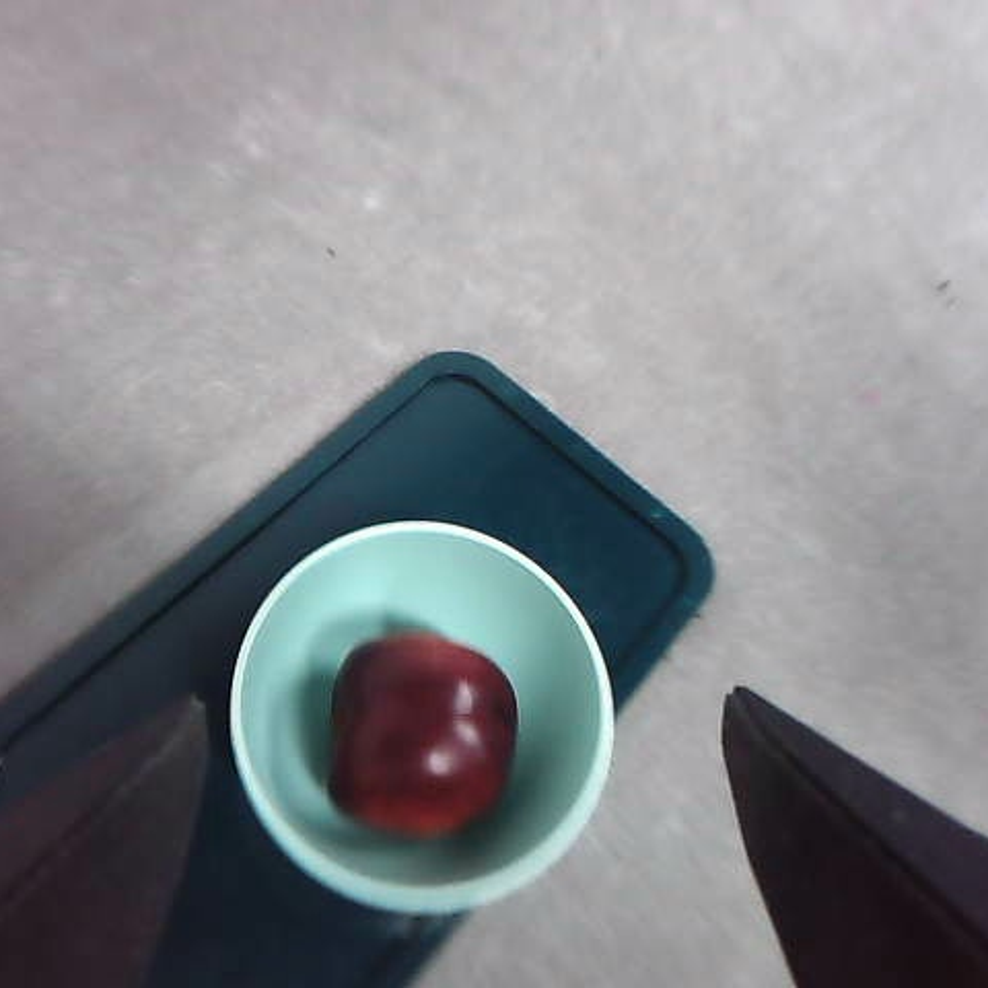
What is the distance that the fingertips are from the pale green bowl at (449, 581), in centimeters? 22.0
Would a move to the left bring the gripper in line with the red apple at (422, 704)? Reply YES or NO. YES
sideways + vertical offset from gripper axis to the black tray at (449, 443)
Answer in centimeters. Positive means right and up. -0.9, -5.1
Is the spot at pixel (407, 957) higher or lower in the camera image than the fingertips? lower
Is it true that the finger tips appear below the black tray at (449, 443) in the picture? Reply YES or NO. YES
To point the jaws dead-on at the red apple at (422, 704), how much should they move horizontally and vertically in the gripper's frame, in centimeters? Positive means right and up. -1.5, -9.6
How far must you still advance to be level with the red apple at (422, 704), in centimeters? 15.1
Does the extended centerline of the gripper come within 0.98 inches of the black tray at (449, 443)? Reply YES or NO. NO
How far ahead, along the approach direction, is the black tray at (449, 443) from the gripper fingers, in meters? 0.287
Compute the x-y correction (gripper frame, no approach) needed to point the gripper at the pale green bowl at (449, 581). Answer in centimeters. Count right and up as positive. -0.8, -7.9
